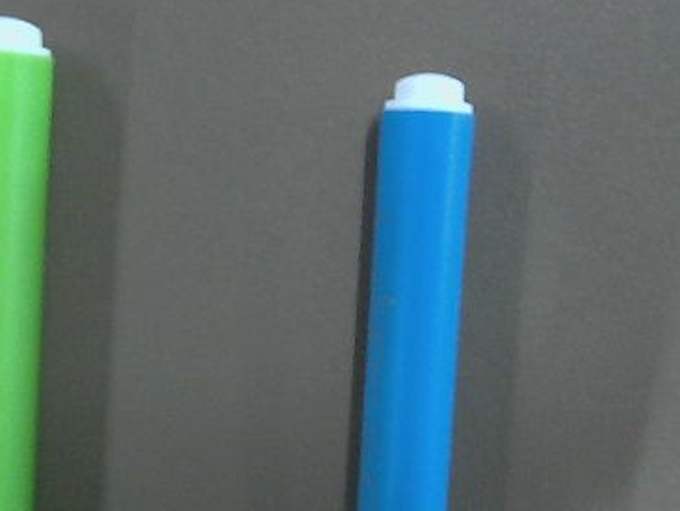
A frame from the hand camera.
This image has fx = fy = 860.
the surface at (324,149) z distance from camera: 15.3 centimeters.
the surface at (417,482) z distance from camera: 14.8 centimeters.
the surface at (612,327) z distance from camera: 15.6 centimeters.
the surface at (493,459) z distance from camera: 15.9 centimeters.
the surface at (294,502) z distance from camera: 16.1 centimeters.
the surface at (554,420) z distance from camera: 15.8 centimeters.
